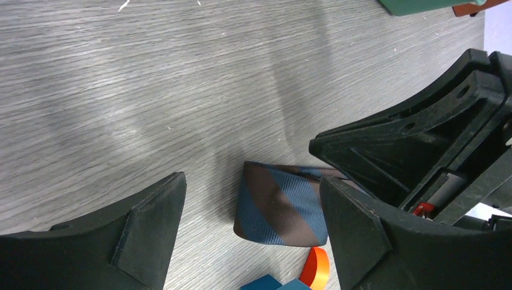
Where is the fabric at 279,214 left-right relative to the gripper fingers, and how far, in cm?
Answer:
1.9 cm right
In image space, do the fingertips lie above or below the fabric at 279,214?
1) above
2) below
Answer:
1
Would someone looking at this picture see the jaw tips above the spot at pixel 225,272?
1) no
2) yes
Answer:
2
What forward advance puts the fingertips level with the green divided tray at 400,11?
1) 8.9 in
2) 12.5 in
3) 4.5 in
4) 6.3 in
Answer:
1
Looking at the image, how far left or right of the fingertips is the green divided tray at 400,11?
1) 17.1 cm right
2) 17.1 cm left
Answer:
1
